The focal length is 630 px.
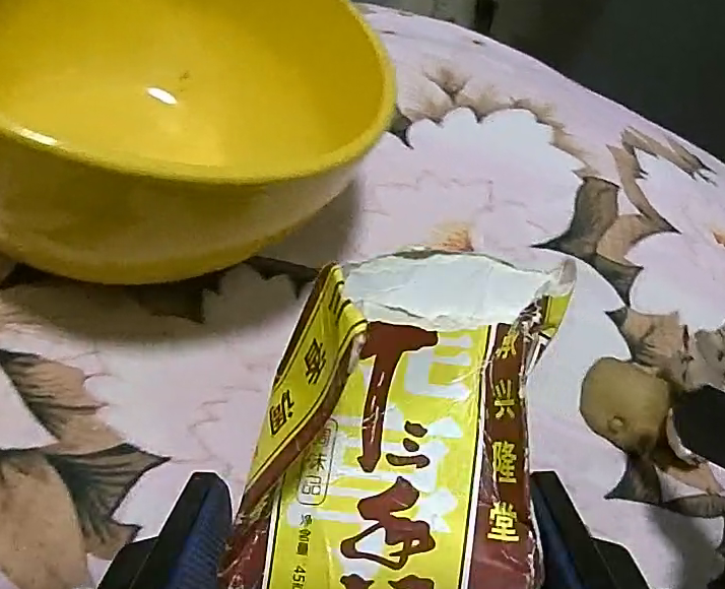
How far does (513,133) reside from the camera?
231 millimetres

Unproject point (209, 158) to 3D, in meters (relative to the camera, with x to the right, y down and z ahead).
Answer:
(-0.051, -0.045, 0.201)

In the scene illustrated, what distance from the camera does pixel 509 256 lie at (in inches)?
7.95

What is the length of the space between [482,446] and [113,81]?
0.565 feet

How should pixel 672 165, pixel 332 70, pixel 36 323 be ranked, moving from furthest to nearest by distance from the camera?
pixel 672 165
pixel 332 70
pixel 36 323

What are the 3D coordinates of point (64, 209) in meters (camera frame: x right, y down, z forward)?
(-0.056, -0.016, 0.108)

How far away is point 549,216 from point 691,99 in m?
1.04

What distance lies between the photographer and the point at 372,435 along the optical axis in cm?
10.3

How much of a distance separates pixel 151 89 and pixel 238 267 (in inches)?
3.16

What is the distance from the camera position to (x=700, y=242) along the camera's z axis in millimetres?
223

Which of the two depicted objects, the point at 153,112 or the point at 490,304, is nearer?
the point at 490,304

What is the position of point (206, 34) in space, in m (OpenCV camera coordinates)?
(-0.055, -0.092, 0.202)

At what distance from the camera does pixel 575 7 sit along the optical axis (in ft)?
3.31

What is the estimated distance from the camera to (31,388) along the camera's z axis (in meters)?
0.12

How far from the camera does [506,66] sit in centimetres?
26.8

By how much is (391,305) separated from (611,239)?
0.459ft

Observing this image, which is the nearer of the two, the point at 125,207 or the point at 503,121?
the point at 125,207

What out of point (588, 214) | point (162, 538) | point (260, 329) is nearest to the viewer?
point (162, 538)

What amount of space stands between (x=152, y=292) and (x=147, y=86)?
0.285ft

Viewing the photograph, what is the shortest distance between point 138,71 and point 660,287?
0.20 meters

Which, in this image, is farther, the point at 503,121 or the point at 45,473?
the point at 503,121

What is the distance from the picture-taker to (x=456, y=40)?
284mm

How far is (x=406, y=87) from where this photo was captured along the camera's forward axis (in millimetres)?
239
